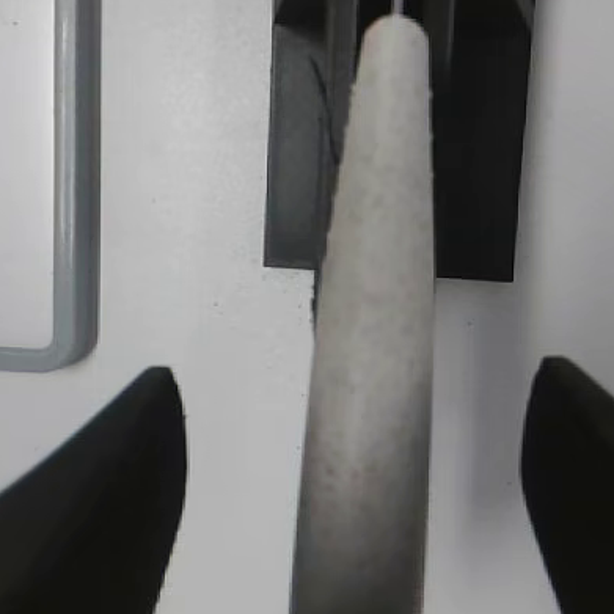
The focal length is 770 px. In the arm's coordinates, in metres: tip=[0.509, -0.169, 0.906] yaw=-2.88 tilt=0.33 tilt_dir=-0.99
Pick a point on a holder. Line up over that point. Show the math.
Holder: pixel (487, 105)
Where the gripper would land: (357, 426)
Error right in the image ≈ 0.029 m
Error up in the image ≈ 0.059 m
Image right, in the arm's axes = (cos(yaw), sin(yaw)) = (cos(-2.88), sin(-2.88)) = (-0.966, -0.259)
Image up, in the arm's axes = (-sin(yaw), cos(yaw)) = (0.259, -0.966)
Move = error right × image right + error up × image up = 0.029 × (-0.966, -0.259) + 0.059 × (0.259, -0.966) = (-0.013, -0.065) m
Goal = tip + move = (0.509, -0.169) + (-0.013, -0.065) = (0.496, -0.234) m
Length of the move = √((-0.013)² + (-0.065)²) = 0.066 m
Lined up before moving (within 0.02 m)? 0.066 ≥ 0.02, so no
